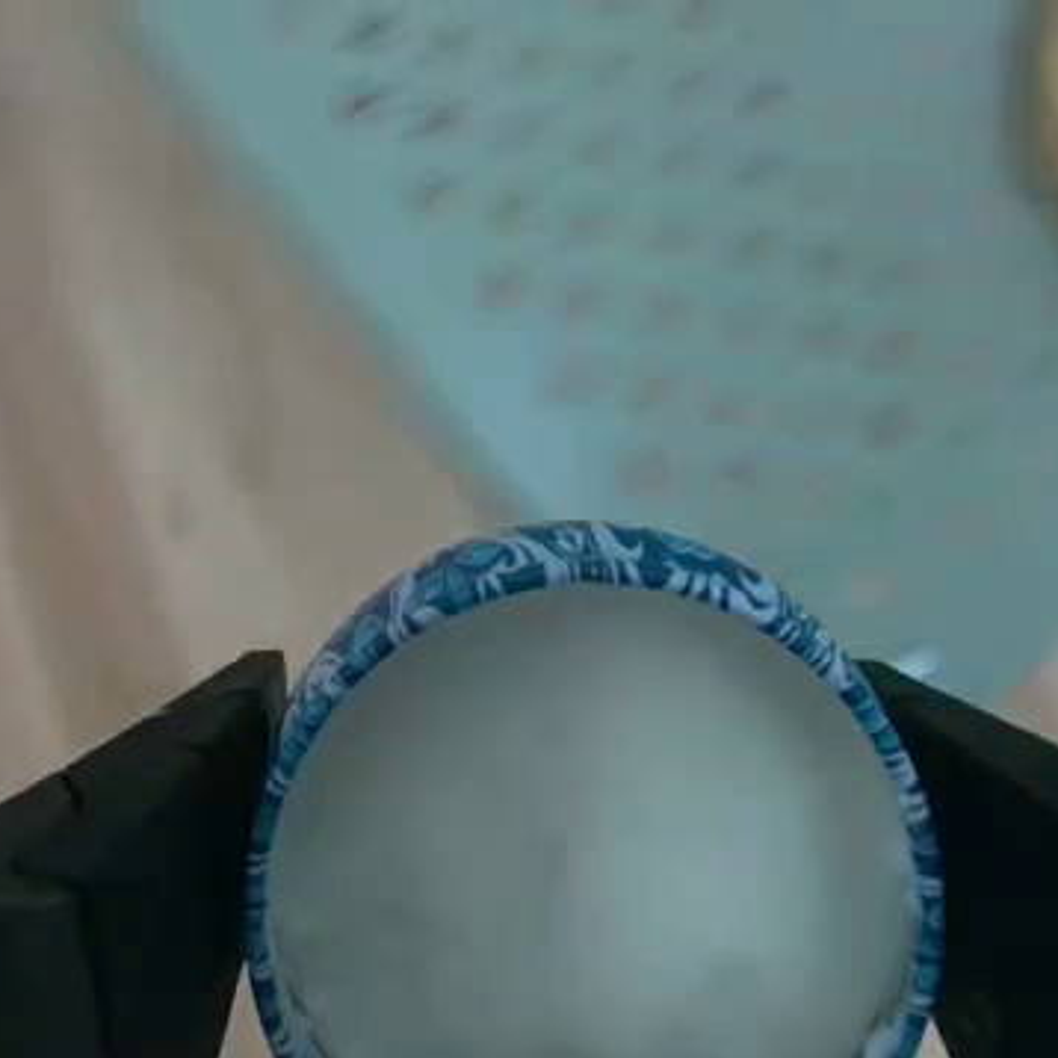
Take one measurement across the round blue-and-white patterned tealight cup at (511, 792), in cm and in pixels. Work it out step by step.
True size ≈ 5.4 cm
Edges: (264, 792), (920, 792)
Size in pixels = 920 − 264 = 656 px
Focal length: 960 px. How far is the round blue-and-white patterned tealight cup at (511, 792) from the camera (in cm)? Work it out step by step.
Distance = focal length × true size ÷ size in pixels = 960 × 5.4 ÷ 656 = 7.9 cm
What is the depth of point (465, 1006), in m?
0.078
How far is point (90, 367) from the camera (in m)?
0.280
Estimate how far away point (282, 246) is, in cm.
28.6
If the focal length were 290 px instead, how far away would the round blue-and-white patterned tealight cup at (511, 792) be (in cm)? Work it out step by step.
Distance = focal length × true size ÷ size in pixels = 290 × 5.4 ÷ 656 = 2.4 cm
